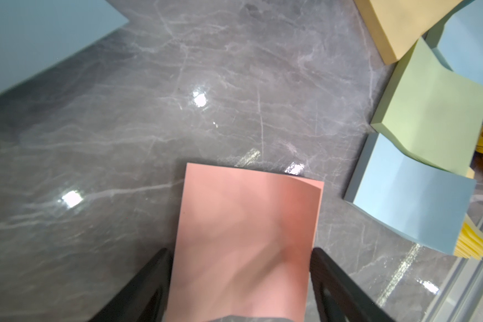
With respect to the green page located at 433,104, does a rightward slide of the gripper in the camera image move it away from it or toward it?
toward it

Which sideways error, right or left from the camera's view, does the green page located at 433,104 have when the gripper is the reference?
right

Project the centers of the blue page located at 413,196 and the pink page located at 248,215 onto the image's horizontal axis. Which end of the resulting interval, right or left, comes from the blue page located at 413,196?
right

Drag the blue page located at 413,196 horizontally toward the nearest side edge of the frame. Which of its sides is at the front, right or left?
right

Measuring in pixels up from the bottom edge of the photo, is the green page located at 433,104 at a greater height than the blue page located at 413,196?
yes

